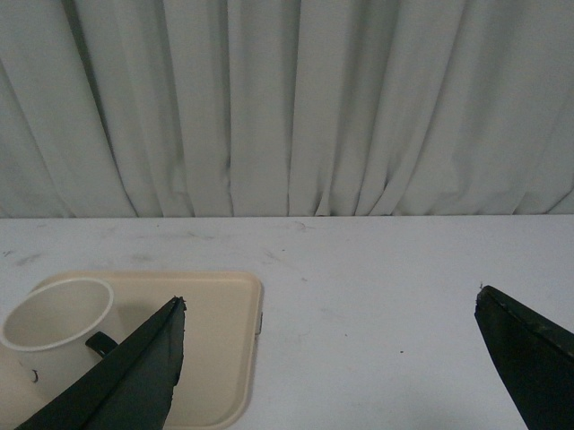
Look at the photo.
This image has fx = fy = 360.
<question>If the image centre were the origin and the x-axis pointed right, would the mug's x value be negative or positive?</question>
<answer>negative</answer>
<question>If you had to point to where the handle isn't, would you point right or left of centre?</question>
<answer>right</answer>
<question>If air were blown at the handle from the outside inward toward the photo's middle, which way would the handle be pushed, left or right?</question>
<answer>right</answer>
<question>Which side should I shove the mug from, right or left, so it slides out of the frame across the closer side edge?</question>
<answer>right</answer>
